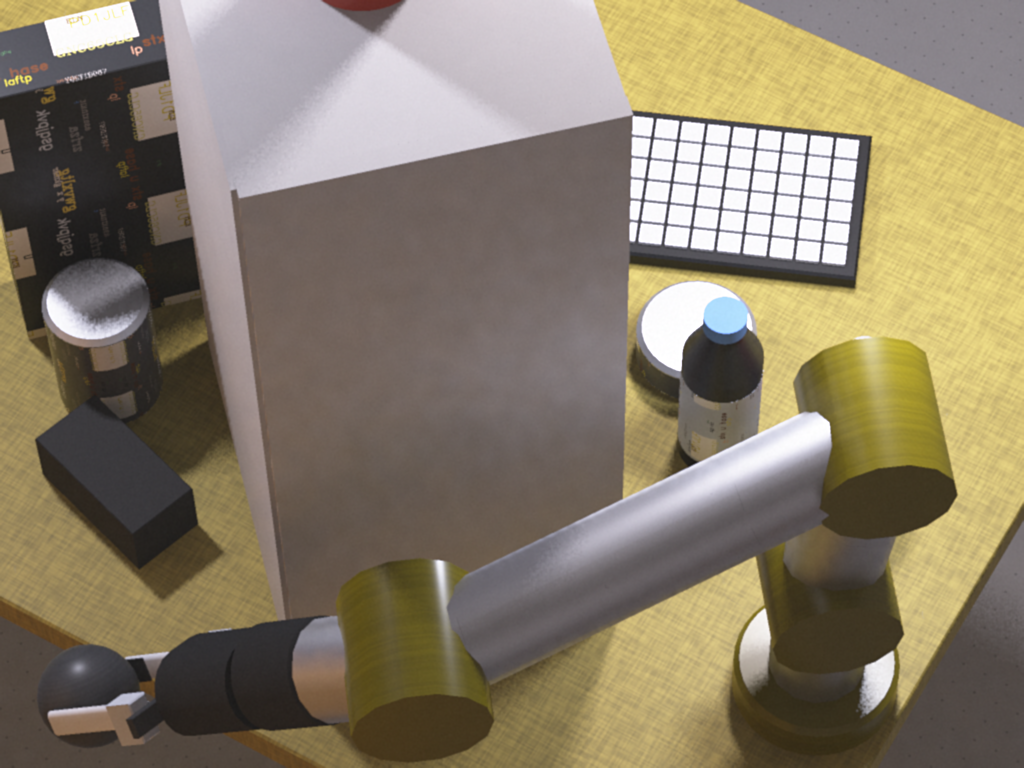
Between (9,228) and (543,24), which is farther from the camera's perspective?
(9,228)

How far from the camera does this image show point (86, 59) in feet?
8.04

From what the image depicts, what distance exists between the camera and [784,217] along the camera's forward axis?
2.70 metres

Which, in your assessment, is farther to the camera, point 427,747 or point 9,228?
point 9,228

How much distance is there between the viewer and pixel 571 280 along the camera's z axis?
7.171 ft

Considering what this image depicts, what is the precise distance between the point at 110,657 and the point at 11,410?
12.20 inches

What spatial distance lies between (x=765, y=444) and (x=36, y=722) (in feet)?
3.91

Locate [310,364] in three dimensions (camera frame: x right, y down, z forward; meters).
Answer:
(-0.118, -0.011, 2.190)

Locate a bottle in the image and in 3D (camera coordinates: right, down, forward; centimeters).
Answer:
[719,382], at (13.9, -0.1, 250.1)

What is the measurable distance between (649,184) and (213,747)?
0.78m

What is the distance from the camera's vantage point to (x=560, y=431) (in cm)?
232.3

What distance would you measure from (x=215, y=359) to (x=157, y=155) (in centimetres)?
16.3

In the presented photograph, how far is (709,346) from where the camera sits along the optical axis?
249.0 cm

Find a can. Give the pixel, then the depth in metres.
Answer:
(103, 337), 2.536 metres

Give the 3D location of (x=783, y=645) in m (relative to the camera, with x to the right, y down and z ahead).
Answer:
(0.172, 0.166, 2.361)

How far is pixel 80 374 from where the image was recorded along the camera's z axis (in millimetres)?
2569

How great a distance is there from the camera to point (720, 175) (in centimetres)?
271.9

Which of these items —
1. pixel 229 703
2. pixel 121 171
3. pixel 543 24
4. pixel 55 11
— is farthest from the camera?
pixel 55 11

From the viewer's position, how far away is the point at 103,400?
8.509 ft
